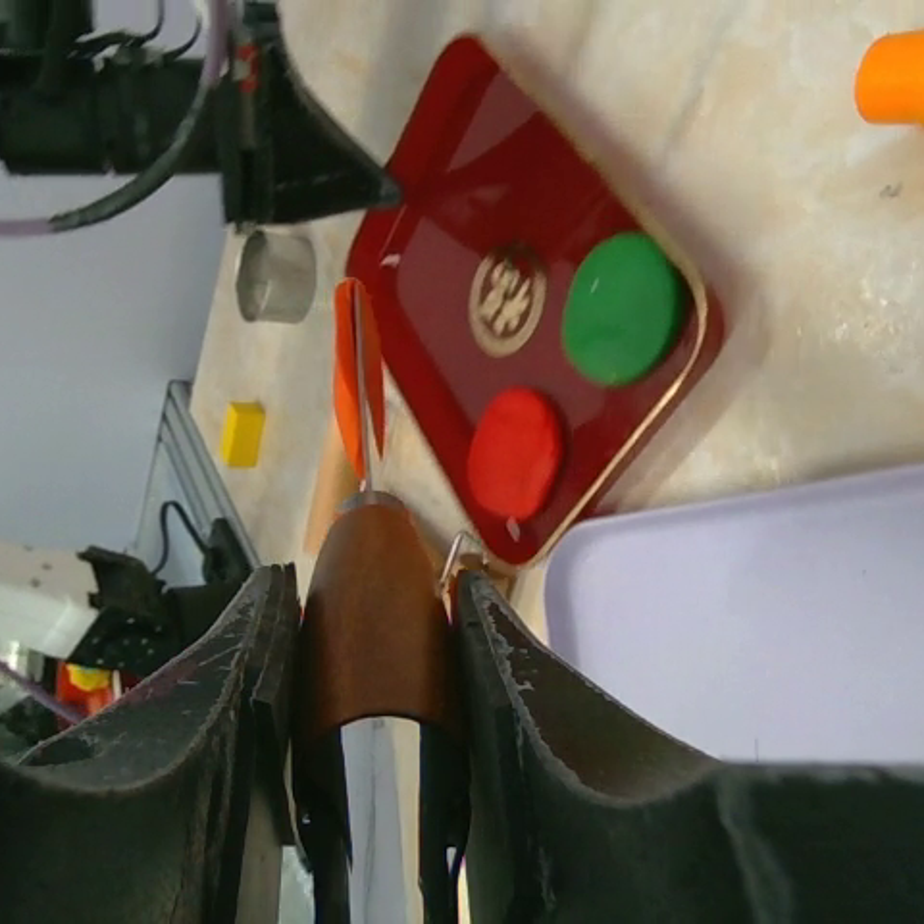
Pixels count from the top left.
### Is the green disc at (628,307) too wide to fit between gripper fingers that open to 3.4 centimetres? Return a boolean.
true

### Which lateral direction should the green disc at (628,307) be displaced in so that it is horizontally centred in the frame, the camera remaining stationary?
left

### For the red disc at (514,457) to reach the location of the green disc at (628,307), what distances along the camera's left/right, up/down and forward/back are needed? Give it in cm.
3.9 centimetres to the right; 6.0 centimetres up; 6.0 centimetres back

